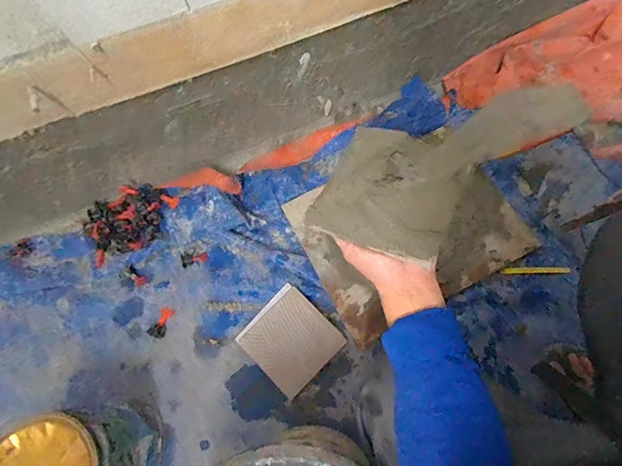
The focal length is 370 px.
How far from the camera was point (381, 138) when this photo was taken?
0.426m

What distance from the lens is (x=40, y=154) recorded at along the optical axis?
0.660 metres

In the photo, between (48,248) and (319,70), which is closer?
(319,70)

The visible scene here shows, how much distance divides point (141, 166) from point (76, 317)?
1.086 feet

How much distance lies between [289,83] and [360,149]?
0.347 meters

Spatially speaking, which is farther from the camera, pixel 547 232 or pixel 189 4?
pixel 547 232

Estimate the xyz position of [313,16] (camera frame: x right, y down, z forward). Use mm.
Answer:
(6, -337, 574)

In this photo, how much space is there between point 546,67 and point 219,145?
760 mm

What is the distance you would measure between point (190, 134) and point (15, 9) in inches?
12.20

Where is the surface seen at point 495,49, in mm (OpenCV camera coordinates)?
(416, -414, 797)

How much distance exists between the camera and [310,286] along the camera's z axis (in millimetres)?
746

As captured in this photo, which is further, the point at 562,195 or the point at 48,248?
the point at 48,248

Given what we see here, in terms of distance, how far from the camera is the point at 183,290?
0.774 metres

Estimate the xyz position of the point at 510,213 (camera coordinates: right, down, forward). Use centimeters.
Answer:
(42.1, -4.1, 74.2)

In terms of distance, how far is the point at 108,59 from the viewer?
1.732 ft

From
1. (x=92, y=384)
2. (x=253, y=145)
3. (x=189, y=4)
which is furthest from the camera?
(x=253, y=145)

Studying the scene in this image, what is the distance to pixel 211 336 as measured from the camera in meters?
0.738

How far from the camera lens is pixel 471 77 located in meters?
0.818

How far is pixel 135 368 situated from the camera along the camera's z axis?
727 millimetres

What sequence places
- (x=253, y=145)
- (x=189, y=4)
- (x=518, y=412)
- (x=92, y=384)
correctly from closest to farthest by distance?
1. (x=189, y=4)
2. (x=518, y=412)
3. (x=92, y=384)
4. (x=253, y=145)

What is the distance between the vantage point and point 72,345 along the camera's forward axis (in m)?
0.767

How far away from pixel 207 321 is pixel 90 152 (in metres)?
0.373

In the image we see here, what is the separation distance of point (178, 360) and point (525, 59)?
97.6 centimetres
